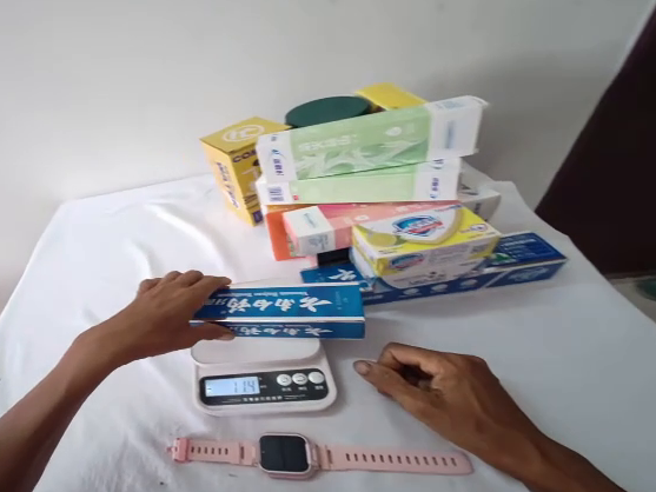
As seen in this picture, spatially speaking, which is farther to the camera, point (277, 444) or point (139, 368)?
point (139, 368)

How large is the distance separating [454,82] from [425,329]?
57.0 cm

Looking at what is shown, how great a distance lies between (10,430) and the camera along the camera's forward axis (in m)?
0.196

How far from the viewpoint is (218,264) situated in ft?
1.672

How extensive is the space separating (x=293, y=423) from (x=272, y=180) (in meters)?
0.318

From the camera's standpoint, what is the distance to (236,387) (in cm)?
35.3

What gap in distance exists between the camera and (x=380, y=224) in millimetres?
404

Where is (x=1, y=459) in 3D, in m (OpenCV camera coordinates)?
(-0.213, 0.195, 0.187)

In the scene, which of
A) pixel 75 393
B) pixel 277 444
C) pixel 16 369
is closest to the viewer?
pixel 75 393

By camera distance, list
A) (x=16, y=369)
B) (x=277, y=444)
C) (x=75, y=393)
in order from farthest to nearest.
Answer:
(x=16, y=369) → (x=277, y=444) → (x=75, y=393)

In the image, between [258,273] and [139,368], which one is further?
[258,273]

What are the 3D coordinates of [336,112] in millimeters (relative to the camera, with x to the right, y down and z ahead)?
(3, -228, 549)

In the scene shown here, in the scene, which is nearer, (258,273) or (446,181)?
(446,181)

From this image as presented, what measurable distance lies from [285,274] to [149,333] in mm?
252

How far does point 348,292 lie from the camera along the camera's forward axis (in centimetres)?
37.5

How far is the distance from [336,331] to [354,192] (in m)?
0.185

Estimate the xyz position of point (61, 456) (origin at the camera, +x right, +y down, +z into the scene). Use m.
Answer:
(-0.250, 0.278, 0.291)

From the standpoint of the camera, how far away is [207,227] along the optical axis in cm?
57.9

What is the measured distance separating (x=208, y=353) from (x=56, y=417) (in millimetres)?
167

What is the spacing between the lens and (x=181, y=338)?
30.2 cm

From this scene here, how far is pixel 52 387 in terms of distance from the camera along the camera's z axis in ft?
0.721

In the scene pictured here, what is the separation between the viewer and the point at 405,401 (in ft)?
1.055

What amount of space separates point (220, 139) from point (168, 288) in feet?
1.006
